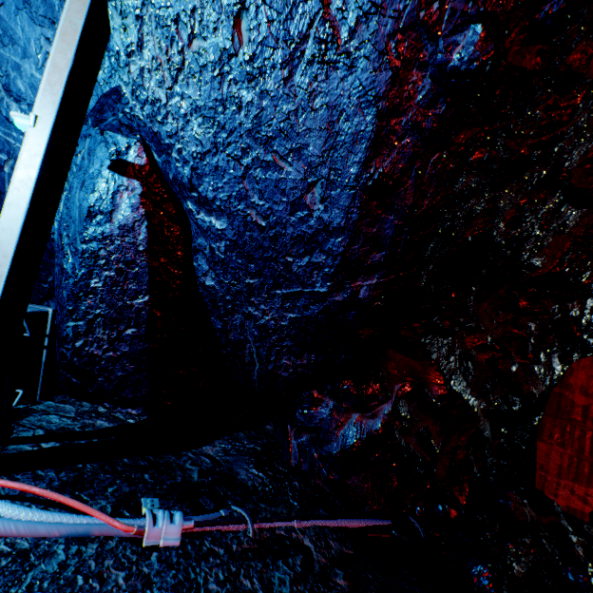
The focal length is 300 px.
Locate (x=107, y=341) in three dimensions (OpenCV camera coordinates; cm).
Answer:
(-161, 38, 259)

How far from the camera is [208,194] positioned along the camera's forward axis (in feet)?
5.94

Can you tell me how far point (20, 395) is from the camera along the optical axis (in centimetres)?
250

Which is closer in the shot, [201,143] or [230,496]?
[201,143]

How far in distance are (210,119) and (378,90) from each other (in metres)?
0.83

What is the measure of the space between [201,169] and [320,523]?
2419mm

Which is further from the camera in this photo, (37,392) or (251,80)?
(37,392)

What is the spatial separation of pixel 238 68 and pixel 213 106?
0.22m

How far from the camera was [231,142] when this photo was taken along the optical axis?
1.55 m

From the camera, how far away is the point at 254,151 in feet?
5.02

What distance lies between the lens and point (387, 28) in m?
1.04

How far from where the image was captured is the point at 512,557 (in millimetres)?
2301

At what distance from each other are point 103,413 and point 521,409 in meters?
4.04

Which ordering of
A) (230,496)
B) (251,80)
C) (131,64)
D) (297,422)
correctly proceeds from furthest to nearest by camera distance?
(297,422) → (230,496) → (131,64) → (251,80)

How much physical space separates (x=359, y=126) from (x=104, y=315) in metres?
2.39

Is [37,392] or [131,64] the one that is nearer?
[131,64]

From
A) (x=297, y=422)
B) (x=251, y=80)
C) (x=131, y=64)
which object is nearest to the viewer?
(x=251, y=80)

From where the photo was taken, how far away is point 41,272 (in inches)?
130

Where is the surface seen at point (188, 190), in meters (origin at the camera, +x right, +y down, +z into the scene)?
(-0.67, -0.66, 1.89)

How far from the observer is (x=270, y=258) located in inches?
75.0

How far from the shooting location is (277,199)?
64.4 inches

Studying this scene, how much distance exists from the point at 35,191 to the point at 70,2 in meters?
1.01

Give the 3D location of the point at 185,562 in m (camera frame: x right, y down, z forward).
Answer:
(-0.55, 1.31, 1.50)
